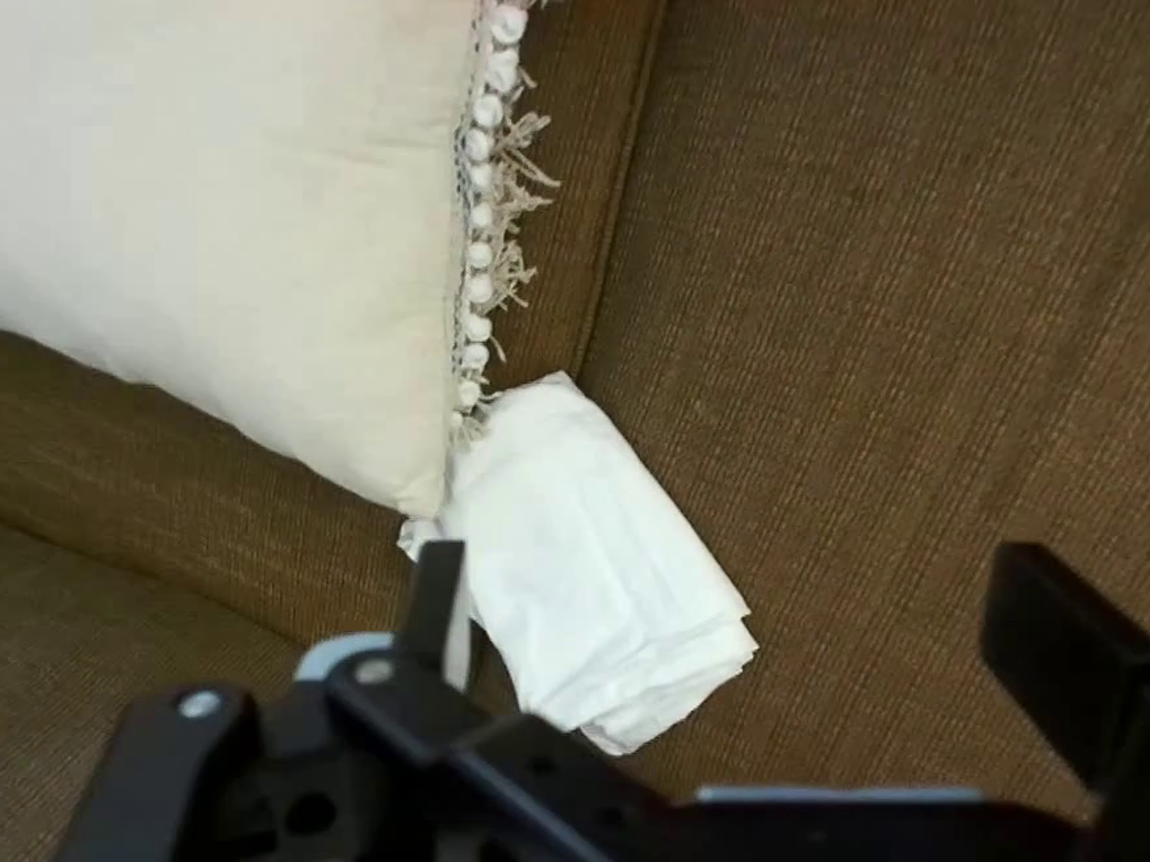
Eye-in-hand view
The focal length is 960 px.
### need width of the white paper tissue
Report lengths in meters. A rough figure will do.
0.13

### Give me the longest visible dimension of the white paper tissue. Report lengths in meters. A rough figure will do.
0.19

